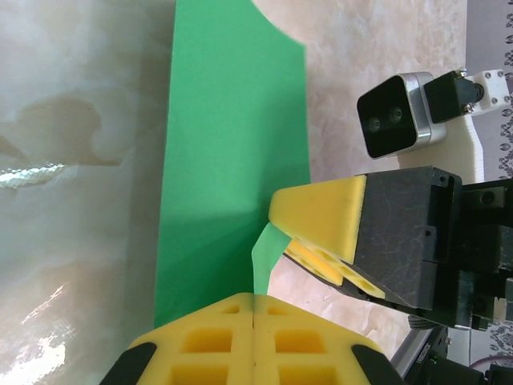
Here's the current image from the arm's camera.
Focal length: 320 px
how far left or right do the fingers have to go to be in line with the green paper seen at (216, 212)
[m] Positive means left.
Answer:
0.014
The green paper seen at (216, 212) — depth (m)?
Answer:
0.121
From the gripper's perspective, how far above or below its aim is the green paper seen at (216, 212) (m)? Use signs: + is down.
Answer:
-0.013
